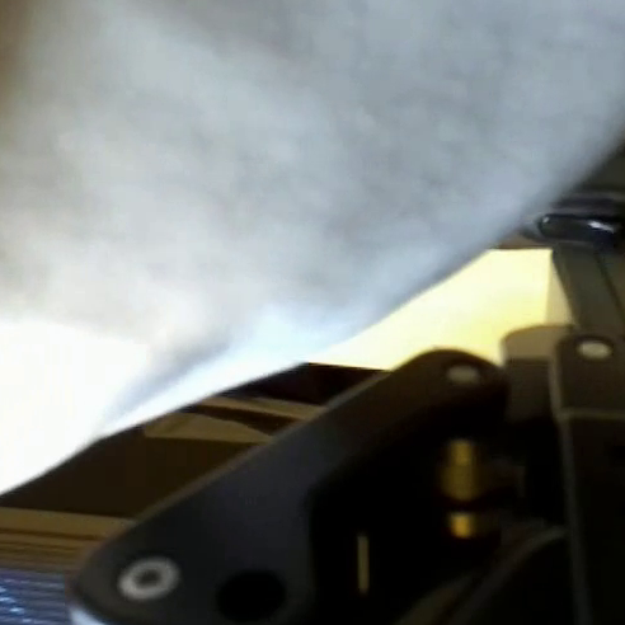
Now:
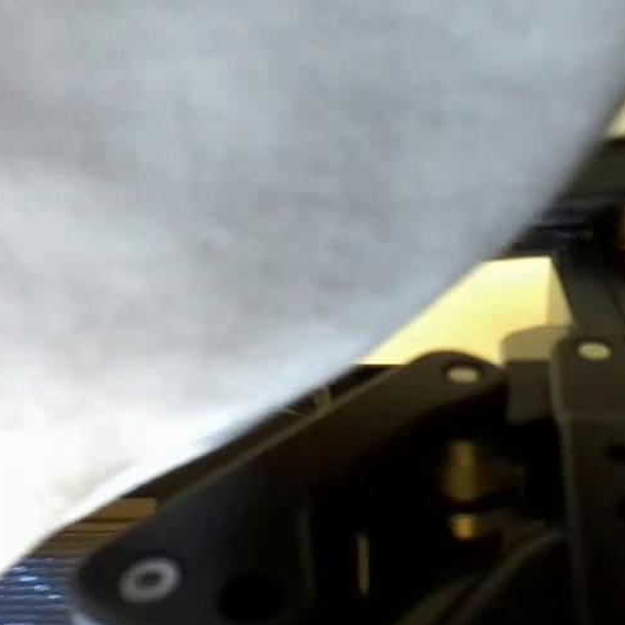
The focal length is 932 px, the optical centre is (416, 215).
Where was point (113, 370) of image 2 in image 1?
[253, 235]
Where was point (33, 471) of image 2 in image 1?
[166, 325]
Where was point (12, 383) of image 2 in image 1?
[173, 234]
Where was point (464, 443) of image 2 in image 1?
on the gripper
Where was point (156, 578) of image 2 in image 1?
on the gripper
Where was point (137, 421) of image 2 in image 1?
[257, 290]
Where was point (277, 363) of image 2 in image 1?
[377, 254]
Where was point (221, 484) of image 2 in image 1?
on the gripper
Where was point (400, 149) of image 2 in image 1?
[516, 65]
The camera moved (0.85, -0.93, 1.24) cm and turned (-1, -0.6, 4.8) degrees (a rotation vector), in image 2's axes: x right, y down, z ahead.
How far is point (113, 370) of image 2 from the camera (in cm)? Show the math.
In image 1: (253, 235)
Lens distortion: small
Without the rotation = (253, 235) rotated by (1, 0.6, -4.8) degrees = (265, 232)
Shift in x = 265 − 113 = 152 px
Pixels from centre = 265 − 416 = -151 px
Depth = (focal length × move right − pixels from centre × move ahead) / shift = (932 × 0.85 − (-151) × 1.24) / 152 = (792.2 − (-187.24)) / 152 = 979.44 / 152 = 6.4 cm
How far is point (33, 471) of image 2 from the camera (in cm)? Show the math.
In image 1: (166, 325)
Lens distortion: small
Without the rotation = (166, 325) rotated by (1, 0.6, -4.8) degrees = (186, 328)
Shift in x = 186 − 33 = 153 px
Pixels from centre = 186 − 416 = -230 px
Depth = (focal length × move right − pixels from centre × move ahead) / shift = (932 × 0.85 − (-230) × 1.24) / 153 = (792.2 − (-285.2)) / 153 = 1077.4 / 153 = 7.0 cm
